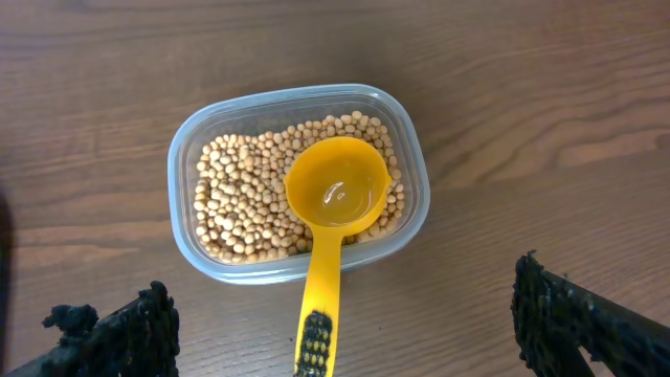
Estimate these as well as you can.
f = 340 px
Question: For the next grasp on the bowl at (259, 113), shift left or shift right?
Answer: In the photo, the bowl at (259, 113) is found to the left of the gripper.

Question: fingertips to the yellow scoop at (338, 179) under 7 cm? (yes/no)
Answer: no

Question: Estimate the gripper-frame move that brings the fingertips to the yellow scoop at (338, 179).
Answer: In the end effector's own frame, reaching the yellow scoop at (338, 179) takes a move of 0.4 cm to the right, 2.2 cm down and 14.5 cm forward.

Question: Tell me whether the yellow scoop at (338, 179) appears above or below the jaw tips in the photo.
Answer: In the photo, the yellow scoop at (338, 179) is above the jaw tips.

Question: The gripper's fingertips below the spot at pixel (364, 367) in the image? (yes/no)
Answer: No.

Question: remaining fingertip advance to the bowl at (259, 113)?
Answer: Along where the gripper points, the separation between its tips and the bowl at (259, 113) is 16.0 cm.

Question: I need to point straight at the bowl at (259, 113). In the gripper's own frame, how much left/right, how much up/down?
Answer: The in-plane displacement from the gripper axis to the bowl at (259, 113) amounts to 5.1 cm to the left and 2.0 cm up.

